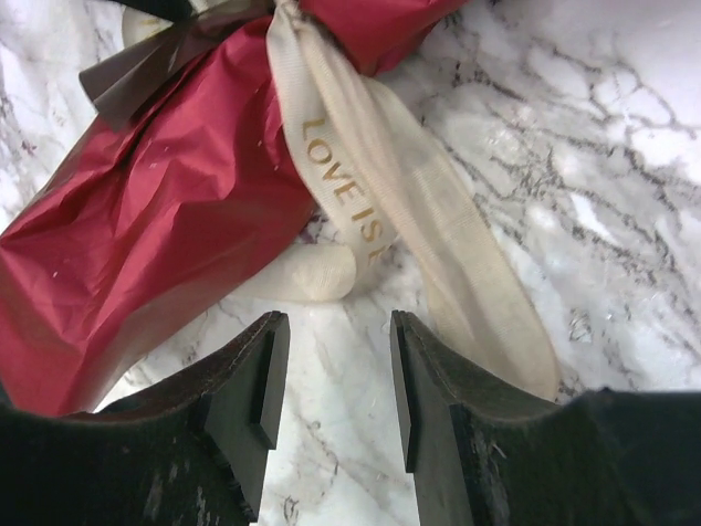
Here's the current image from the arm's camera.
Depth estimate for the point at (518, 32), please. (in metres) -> Relative to the camera, the point at (518, 32) sits at a depth of 0.15 m.
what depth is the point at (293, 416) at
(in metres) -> The camera sees the point at (293, 416) at a depth of 0.20 m.
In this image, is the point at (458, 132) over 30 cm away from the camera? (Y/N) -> N
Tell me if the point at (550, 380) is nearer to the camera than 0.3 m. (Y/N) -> Y
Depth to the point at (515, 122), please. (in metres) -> Along the camera's viewing axis, the point at (515, 122) is 0.15 m out.
